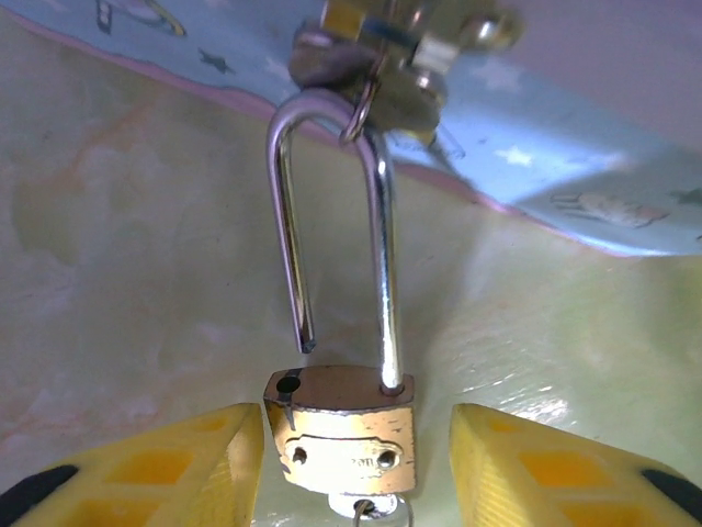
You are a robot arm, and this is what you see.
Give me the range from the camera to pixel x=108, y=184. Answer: 3.8 in
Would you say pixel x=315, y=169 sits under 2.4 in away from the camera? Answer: No
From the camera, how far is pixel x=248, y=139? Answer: 4.0 in
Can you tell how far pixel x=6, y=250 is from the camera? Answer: 3.7 in
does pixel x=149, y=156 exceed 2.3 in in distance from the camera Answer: Yes
